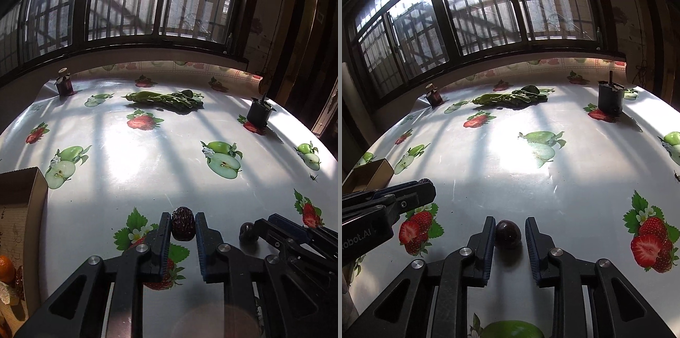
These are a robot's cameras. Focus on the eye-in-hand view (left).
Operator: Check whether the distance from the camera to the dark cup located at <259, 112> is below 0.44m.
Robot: Yes.
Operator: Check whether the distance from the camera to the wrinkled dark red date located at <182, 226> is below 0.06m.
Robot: No.
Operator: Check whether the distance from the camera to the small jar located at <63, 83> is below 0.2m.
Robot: No.
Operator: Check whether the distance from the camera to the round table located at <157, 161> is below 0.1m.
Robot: No.
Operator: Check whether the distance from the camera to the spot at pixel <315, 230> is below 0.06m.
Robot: No.
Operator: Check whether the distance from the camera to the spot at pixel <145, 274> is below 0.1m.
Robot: Yes.
